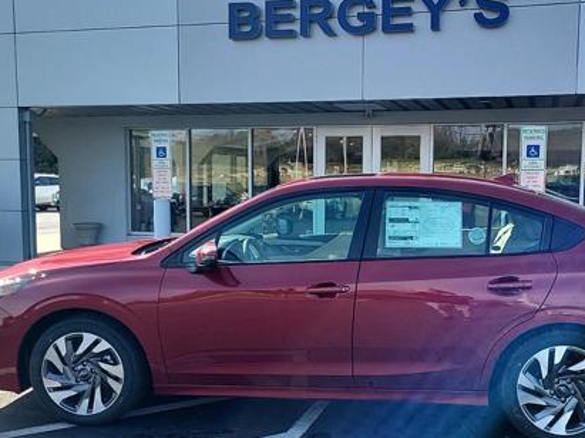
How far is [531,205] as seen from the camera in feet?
14.0

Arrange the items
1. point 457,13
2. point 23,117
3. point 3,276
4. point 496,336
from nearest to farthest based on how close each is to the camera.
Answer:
point 496,336
point 3,276
point 457,13
point 23,117

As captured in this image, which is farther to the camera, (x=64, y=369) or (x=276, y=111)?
(x=276, y=111)

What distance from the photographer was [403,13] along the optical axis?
33.4 feet

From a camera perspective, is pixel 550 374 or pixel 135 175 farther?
pixel 135 175

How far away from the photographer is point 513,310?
407cm

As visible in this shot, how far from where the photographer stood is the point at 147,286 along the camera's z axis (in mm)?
4575

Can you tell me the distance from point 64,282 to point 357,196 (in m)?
1.94

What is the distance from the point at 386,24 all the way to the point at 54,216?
2071 cm

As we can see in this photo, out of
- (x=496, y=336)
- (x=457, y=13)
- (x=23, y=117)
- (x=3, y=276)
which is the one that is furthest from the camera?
(x=23, y=117)

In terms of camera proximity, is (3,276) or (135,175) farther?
(135,175)

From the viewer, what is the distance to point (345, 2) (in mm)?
10443

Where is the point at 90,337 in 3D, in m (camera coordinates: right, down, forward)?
(-1.29, 0.76, 4.67)

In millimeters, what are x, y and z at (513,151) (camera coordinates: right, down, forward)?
(3682, -1132, 11804)

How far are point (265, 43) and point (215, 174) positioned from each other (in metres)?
3.39

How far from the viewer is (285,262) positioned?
446 cm

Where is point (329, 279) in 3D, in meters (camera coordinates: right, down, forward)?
(0.22, 0.36, 4.31)

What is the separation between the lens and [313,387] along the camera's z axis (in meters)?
4.37

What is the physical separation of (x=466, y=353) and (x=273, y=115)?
938 centimetres

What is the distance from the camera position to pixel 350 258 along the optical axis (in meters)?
4.36

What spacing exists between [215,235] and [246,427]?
1285mm

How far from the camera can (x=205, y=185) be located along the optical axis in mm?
13720

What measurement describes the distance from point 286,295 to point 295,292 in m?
0.06
